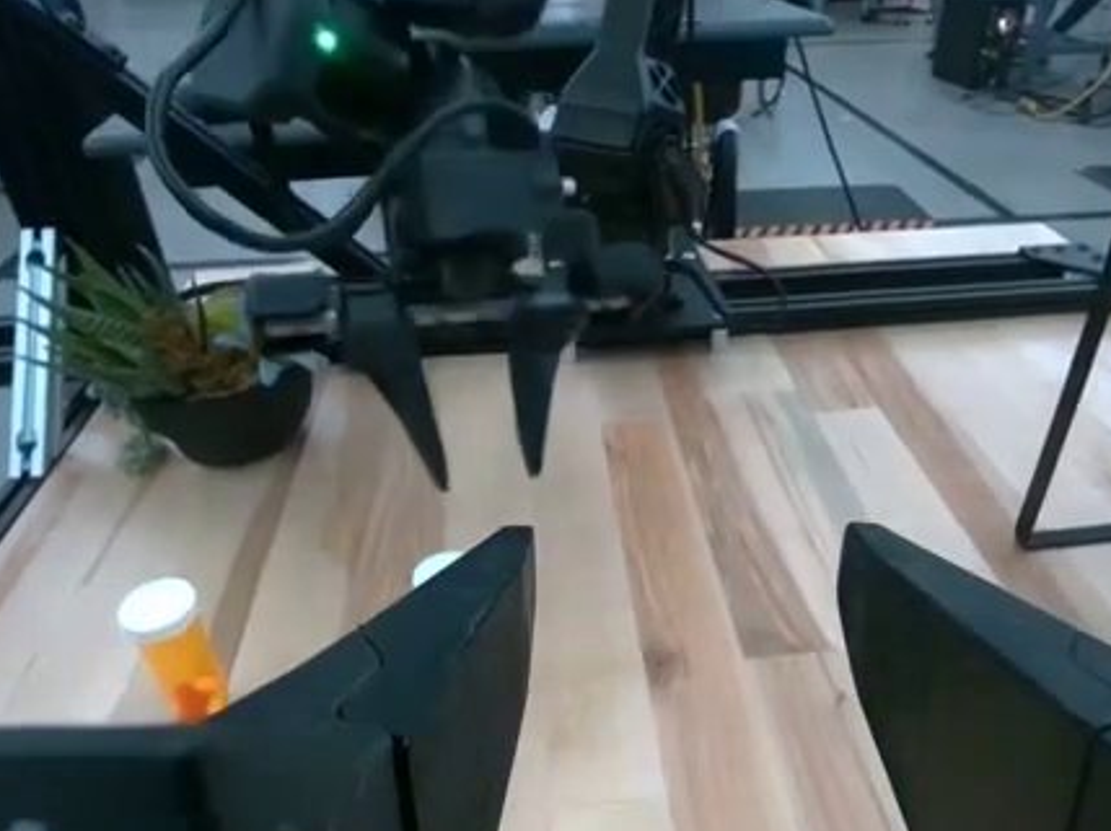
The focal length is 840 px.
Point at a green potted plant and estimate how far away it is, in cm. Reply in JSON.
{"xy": [148, 340], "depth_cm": 41.5}
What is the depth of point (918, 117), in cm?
407.8
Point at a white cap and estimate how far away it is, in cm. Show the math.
Pixel: (161, 607)
Opposite edges: (117, 609), (195, 609)
Apparent size = 195 - 117 = 78 px
Real size ≈ 2.9 cm
Depth = focal length * real size / apparent size = 840 * 2.9 / 78 = 31.2 cm
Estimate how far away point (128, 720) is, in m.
0.338
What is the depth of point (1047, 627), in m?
0.075
